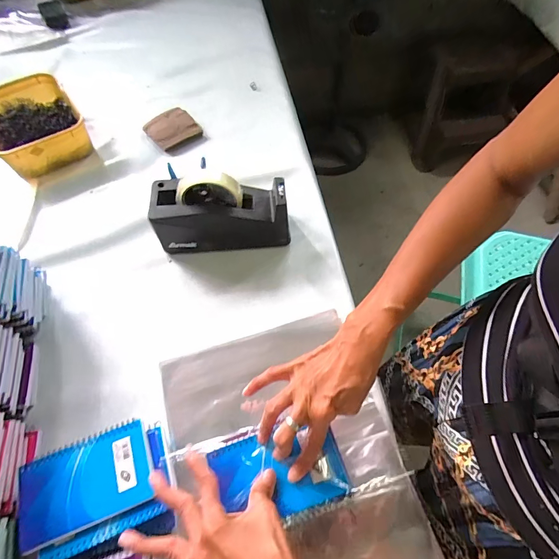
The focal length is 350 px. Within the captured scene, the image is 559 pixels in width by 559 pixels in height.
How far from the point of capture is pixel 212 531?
294mm

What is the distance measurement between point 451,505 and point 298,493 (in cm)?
19.7

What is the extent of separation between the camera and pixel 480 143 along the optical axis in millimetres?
1668

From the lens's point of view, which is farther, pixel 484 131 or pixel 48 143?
pixel 484 131

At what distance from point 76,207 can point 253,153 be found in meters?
0.34

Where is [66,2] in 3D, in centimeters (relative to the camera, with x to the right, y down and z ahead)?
(-59.5, -77.5, 97.2)

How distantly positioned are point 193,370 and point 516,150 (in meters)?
0.44

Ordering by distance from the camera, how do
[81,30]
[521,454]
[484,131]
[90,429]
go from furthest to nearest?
[484,131]
[81,30]
[90,429]
[521,454]

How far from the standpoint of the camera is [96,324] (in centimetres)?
51.9

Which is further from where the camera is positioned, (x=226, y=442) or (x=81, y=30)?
(x=81, y=30)

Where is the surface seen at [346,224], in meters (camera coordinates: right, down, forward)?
(0.332, -0.270, 1.746)

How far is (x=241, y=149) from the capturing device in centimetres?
69.9

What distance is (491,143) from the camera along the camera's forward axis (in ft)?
1.17

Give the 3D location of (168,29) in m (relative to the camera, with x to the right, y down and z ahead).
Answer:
(-0.338, -0.760, 1.056)

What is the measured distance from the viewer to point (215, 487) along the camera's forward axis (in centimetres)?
33.5

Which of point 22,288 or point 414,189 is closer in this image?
point 22,288

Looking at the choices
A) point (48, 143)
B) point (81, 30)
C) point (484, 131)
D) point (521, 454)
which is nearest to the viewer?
point (521, 454)

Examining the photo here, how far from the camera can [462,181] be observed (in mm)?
357

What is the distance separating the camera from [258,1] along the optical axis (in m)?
1.10

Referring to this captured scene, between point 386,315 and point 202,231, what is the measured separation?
0.30m

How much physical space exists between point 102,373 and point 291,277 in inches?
11.68

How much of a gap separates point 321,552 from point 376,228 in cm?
146.3

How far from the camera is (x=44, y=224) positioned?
59.1 centimetres
